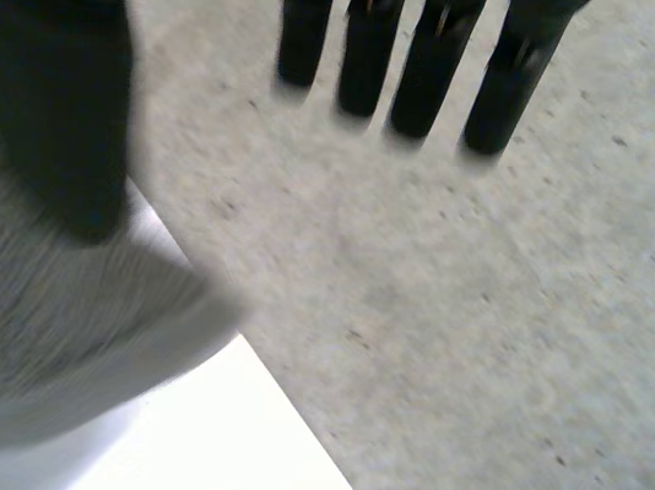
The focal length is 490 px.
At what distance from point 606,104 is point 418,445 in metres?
0.410

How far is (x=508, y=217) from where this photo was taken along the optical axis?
515 mm

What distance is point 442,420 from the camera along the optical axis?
0.549 metres

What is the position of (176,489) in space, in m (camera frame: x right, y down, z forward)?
(-0.099, 0.159, 0.315)

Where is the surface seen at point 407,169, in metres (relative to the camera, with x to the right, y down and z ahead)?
(0.085, -0.081, 0.520)

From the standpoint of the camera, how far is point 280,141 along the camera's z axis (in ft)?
1.747

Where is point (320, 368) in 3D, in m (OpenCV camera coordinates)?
(-0.008, 0.140, 0.558)

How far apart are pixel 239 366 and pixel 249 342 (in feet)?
0.196

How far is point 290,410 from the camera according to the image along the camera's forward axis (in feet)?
1.793

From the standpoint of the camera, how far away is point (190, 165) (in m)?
0.548

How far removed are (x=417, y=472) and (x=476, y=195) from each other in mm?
315

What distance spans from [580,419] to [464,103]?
0.355 metres

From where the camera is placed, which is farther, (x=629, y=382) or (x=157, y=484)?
(x=629, y=382)

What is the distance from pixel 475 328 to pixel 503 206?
13.4 centimetres

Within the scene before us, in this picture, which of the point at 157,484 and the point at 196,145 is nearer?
the point at 157,484

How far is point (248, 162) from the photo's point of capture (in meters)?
0.540

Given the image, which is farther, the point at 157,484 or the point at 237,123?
the point at 237,123

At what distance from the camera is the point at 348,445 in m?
0.565

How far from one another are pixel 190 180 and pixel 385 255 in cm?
23.8

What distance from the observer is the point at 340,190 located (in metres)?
0.531

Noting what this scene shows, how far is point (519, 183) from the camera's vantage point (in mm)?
509
